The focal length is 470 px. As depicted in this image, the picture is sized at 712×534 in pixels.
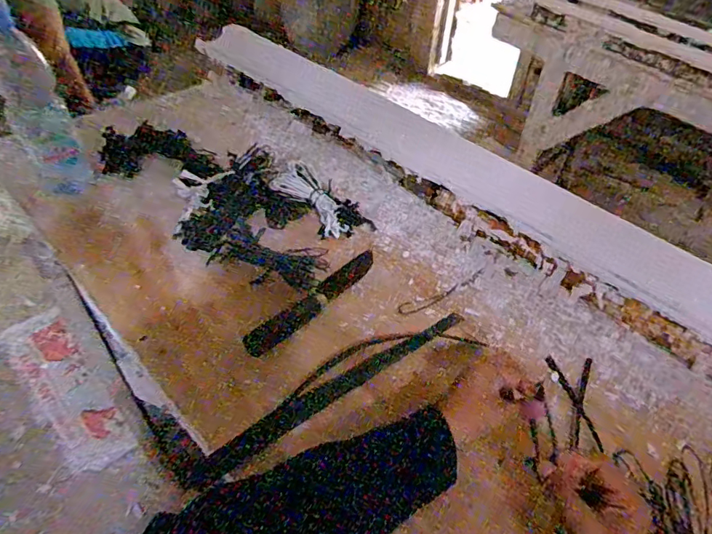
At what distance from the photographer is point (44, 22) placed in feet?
1.881

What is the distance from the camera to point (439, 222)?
0.694m

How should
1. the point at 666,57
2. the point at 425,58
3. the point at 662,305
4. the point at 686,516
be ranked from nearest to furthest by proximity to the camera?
the point at 686,516 → the point at 662,305 → the point at 666,57 → the point at 425,58

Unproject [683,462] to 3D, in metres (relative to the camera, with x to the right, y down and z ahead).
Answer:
(0.330, 0.197, 0.457)

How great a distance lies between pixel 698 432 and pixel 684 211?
1054 mm

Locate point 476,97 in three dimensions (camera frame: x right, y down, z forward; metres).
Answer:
(0.657, -0.923, 2.542)

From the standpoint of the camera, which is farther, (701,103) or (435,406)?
(701,103)

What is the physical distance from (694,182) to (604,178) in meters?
0.243

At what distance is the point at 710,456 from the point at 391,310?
0.368 metres

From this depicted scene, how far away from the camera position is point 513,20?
140.9cm

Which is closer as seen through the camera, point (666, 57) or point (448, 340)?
point (448, 340)

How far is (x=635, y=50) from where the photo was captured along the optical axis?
1.204 m

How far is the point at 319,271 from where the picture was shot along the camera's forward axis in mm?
603

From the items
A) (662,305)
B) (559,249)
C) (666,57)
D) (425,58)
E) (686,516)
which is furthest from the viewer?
(425,58)

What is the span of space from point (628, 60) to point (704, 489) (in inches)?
45.64

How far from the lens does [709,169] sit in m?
1.205

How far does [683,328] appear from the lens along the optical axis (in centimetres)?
52.7

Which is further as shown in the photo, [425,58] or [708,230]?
[425,58]

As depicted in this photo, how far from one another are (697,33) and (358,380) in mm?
1455

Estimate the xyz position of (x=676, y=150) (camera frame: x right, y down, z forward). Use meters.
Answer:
(0.882, -0.320, 1.247)

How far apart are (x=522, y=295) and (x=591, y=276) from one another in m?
0.088

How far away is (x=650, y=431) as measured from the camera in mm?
481

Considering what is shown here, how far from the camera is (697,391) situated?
51.7cm
